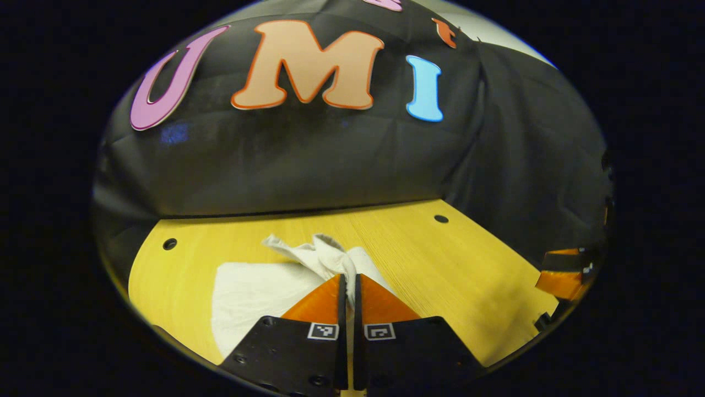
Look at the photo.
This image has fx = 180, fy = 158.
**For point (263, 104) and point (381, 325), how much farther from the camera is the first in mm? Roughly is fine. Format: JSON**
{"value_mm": 192}

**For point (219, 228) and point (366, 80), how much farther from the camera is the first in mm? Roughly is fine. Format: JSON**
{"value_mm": 64}

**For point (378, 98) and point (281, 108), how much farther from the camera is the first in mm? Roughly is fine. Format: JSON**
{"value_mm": 58}

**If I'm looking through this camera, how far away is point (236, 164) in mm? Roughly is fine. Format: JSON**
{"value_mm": 316}

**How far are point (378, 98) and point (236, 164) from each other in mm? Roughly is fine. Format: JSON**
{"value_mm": 365}

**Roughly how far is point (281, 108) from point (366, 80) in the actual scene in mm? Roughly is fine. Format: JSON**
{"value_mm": 198}

